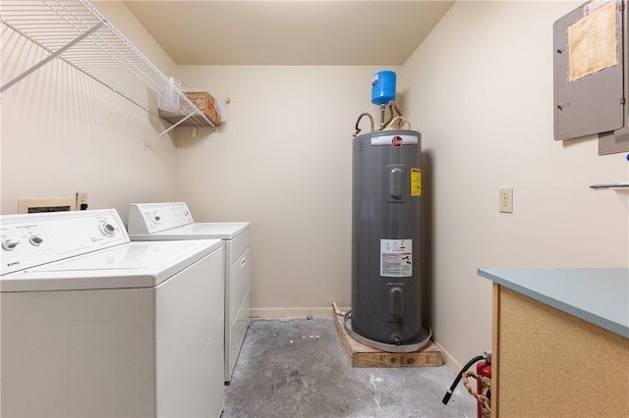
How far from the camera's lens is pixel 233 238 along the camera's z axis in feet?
4.88

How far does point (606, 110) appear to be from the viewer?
807 mm

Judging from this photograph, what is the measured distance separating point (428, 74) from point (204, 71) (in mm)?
1933

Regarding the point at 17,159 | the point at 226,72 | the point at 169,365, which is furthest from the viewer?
the point at 226,72

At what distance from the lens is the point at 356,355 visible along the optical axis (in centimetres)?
160

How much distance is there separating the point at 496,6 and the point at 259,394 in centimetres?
243

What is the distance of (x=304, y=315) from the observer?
7.41 feet

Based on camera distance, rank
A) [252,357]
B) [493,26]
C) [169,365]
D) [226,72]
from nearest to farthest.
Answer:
[169,365], [493,26], [252,357], [226,72]

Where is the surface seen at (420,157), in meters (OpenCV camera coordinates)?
(0.72, -0.35, 1.65)

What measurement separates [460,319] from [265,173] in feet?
6.10

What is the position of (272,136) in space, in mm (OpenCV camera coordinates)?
(-389, -672, 2256)

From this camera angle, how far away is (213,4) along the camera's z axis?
1.54 m

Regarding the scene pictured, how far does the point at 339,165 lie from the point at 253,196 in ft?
2.83

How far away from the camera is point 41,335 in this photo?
0.60 meters

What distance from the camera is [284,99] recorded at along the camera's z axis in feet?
7.38

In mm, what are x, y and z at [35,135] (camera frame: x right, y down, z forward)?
(-1193, -313, 1038)

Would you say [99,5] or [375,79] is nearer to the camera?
[99,5]

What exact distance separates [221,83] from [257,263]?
66.9 inches

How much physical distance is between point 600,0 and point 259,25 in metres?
1.74

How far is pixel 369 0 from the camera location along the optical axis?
5.02 feet

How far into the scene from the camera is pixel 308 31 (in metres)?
1.80

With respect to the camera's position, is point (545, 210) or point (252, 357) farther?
point (252, 357)
